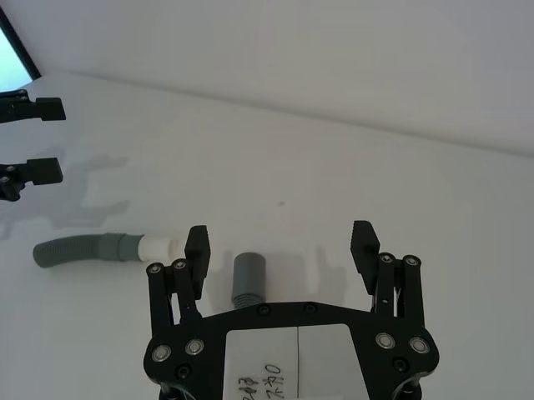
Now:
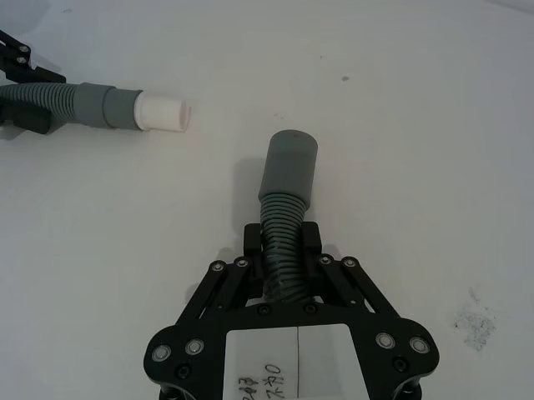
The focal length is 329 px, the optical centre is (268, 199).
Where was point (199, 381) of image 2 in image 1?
on the gripper
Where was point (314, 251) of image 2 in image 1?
hidden
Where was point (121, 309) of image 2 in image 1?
out of view
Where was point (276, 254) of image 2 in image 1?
hidden
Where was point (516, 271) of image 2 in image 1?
hidden
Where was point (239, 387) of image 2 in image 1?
on the gripper
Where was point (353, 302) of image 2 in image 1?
on the gripper
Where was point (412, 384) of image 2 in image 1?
on the gripper
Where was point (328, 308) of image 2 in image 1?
on the gripper
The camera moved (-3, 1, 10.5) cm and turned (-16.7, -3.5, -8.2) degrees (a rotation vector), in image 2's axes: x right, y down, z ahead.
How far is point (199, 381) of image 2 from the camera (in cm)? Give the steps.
In image 1: it moves with the camera, so can't triangulate
Estimated depth: about 9.6 cm
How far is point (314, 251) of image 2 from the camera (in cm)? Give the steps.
In image 1: hidden, so can't triangulate
Estimated depth: about 15.8 cm
